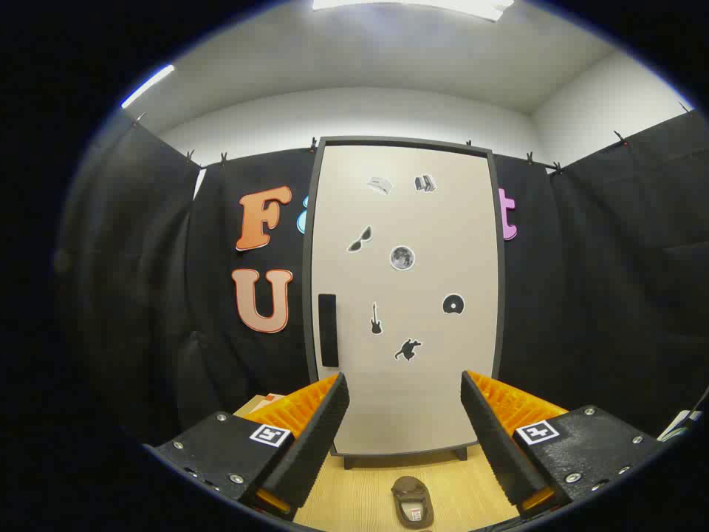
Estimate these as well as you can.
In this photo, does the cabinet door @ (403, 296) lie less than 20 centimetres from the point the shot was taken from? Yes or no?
No
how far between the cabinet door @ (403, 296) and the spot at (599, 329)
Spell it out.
One hundred eight centimetres
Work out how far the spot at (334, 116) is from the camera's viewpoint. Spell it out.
One hundred thirty-five centimetres
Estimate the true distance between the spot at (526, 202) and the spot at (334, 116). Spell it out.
One hundred thirty-six centimetres
